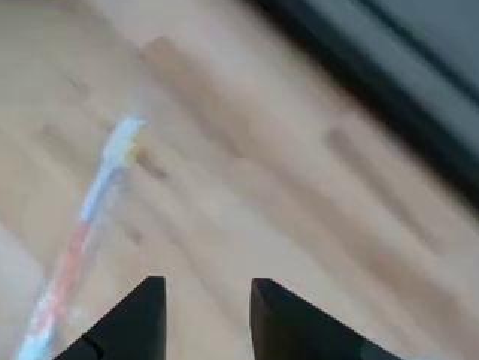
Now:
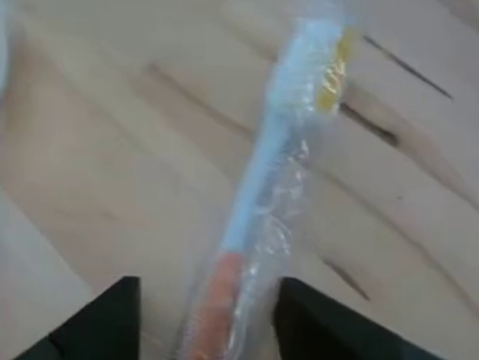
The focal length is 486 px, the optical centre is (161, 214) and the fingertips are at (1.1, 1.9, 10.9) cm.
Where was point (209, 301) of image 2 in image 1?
[69, 243]
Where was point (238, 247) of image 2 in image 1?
[85, 219]
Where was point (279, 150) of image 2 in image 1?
[107, 178]
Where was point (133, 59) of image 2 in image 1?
[34, 120]
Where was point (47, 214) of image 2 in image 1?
out of view
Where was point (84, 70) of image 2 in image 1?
[8, 125]
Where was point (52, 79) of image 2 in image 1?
out of view
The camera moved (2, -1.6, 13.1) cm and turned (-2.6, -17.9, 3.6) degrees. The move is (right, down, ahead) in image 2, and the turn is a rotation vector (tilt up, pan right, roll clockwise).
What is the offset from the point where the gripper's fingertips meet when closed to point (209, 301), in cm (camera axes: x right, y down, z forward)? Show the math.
Match in image 1: (69, 243)
Lens distortion: small
Without the rotation = (69, 243) rotated by (2.6, 17.9, -3.6) degrees = (223, 221)
Shift in y = 221 − 301 = -80 px
Pixels from centre = 221 − 214 = 7 px
Depth = (focal length × move down − pixels from centre × move ahead) ÷ shift = (486 × (-1.6) − 7 × 13.1) ÷ (-80) = (-777.6 − 91.7) ÷ (-80) = -869.3 ÷ (-80) = 10.9 cm
Right of the camera = (x − centre x) × depth ÷ focal length = (209 − 161) × 10.9 ÷ 486 = 1.1 cm
Down from the camera = (y − centre y) × depth ÷ focal length = (301 − 214) × 10.9 ÷ 486 = 2.0 cm
From the fingertips = (right, down, depth) − fingertips = (1.1, 2.0, 10.9) − (1.1, 1.9, 10.9) = (0.0, 0.1, 0.0) cm
Between the fingers? yes
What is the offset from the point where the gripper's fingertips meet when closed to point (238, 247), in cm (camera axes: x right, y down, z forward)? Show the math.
Match in image 1: (85, 219)
Lens distortion: small
Without the rotation = (85, 219) rotated by (2.6, 17.9, -3.6) degrees = (238, 197)
Shift in y = 197 − 247 = -50 px
Pixels from centre = 197 − 214 = -17 px
Depth = (focal length × move down − pixels from centre × move ahead) ÷ shift = (486 × (-1.6) − (-17) × 13.1) ÷ (-50) = (-777.6 − (-222.7)) ÷ (-50) = -554.9 ÷ (-50) = 11.1 cm
Right of the camera = (x − centre x) × depth ÷ focal length = (238 − 161) × 11.1 ÷ 486 = 1.8 cm
Down from the camera = (y − centre y) × depth ÷ focal length = (247 − 214) × 11.1 ÷ 486 = 0.8 cm
From the fingertips = (right, down, depth) − fingertips = (1.8, 0.8, 11.1) − (1.1, 1.9, 10.9) = (0.7, -1.1, 0.2) cm
Between the fingers? maybe
